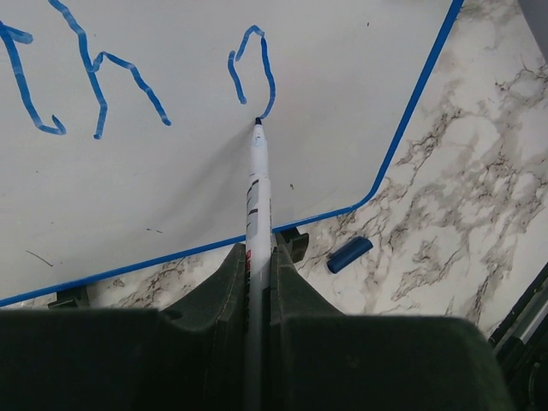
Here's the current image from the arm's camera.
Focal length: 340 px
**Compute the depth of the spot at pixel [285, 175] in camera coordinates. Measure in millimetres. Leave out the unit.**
193

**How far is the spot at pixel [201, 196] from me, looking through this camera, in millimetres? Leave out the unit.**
179

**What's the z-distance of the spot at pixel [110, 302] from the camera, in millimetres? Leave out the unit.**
220

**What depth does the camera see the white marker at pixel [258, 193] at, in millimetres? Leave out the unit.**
136

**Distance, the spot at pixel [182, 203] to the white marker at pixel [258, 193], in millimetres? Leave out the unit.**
59

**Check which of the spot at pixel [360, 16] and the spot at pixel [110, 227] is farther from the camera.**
spot at pixel [110, 227]

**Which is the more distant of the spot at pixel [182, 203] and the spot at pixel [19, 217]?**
spot at pixel [182, 203]

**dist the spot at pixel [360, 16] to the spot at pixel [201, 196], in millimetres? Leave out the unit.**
112

